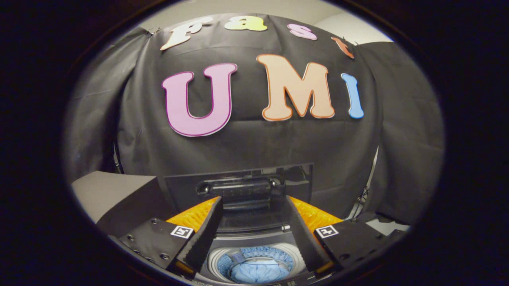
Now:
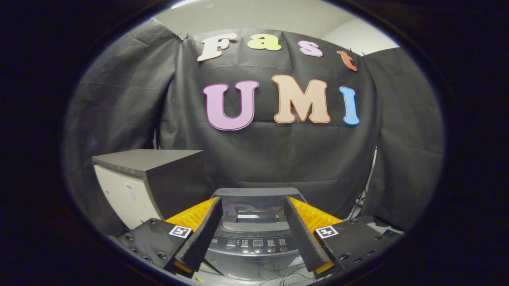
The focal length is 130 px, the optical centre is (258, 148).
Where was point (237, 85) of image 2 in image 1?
[206, 71]
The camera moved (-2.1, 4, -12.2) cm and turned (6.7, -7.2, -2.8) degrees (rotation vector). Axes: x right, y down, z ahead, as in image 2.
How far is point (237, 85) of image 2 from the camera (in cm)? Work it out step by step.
Match in image 1: (206, 71)
Lens distortion: too large to triangulate
Estimated depth ≈ 55.8 cm
